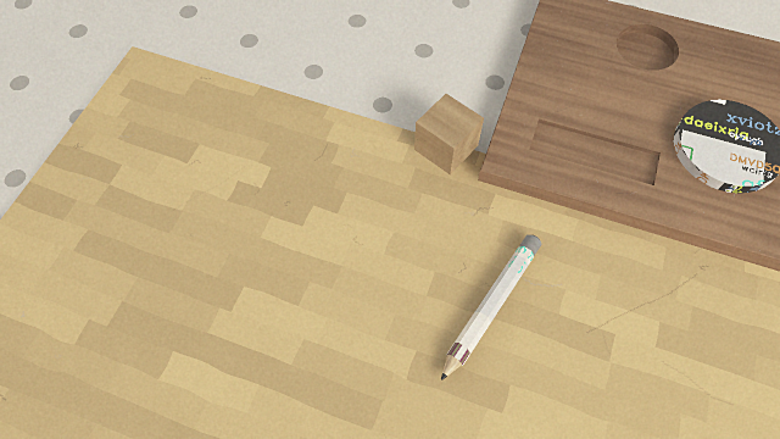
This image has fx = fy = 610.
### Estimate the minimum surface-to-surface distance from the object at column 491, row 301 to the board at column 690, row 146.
25 millimetres

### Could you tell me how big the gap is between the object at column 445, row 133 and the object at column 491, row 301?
53 millimetres

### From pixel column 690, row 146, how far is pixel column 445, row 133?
128 millimetres

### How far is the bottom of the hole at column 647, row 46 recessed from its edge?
7 millimetres

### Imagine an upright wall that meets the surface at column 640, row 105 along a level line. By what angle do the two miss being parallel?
90 degrees

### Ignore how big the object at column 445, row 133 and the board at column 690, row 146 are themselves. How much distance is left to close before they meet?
6 millimetres

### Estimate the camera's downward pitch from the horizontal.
62 degrees

